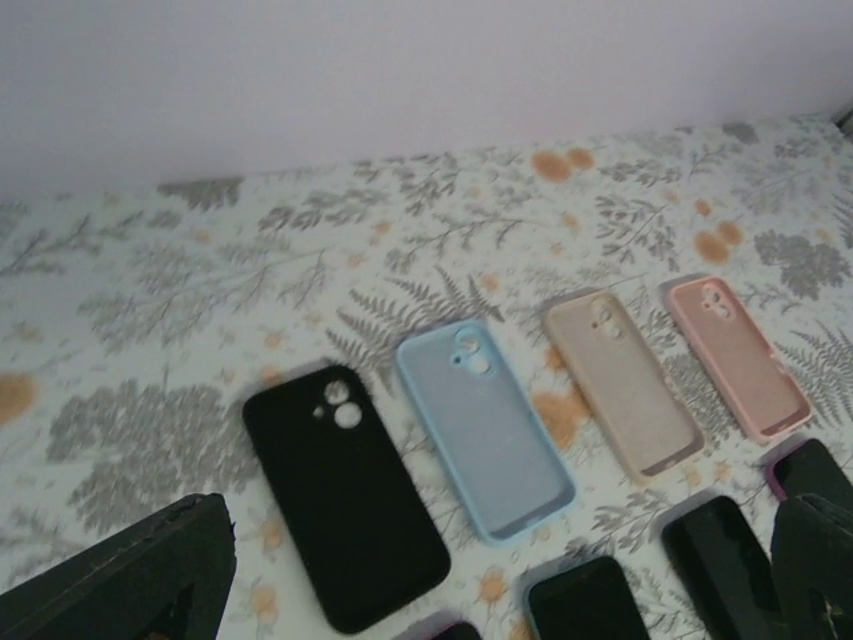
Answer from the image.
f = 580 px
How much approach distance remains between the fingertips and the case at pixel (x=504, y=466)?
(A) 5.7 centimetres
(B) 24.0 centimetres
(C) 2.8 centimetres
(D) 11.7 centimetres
(B) 24.0 centimetres
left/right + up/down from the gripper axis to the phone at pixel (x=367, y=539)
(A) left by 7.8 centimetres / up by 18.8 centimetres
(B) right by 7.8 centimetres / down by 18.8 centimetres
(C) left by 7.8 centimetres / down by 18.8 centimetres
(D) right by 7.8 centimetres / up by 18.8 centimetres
(C) left by 7.8 centimetres / down by 18.8 centimetres
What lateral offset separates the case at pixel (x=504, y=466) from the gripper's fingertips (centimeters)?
Right by 0.3 centimetres.
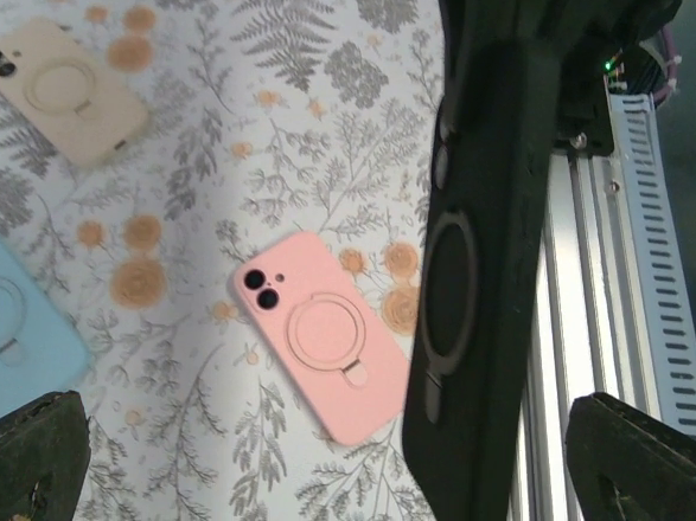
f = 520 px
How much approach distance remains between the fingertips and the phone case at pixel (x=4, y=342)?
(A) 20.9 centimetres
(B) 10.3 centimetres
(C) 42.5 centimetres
(A) 20.9 centimetres
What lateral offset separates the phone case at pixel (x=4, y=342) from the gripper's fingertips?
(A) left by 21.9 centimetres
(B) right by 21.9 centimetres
(A) left by 21.9 centimetres
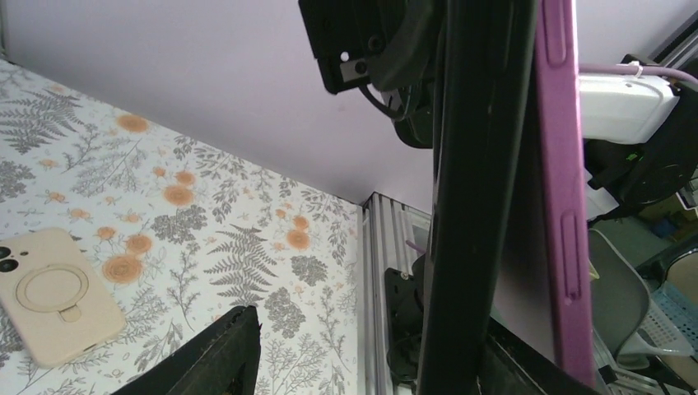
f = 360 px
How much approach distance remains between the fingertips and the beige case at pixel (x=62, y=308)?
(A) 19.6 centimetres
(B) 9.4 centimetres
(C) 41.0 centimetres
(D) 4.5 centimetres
(A) 19.6 centimetres
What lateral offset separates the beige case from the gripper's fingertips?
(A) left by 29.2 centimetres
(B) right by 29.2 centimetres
(A) left by 29.2 centimetres
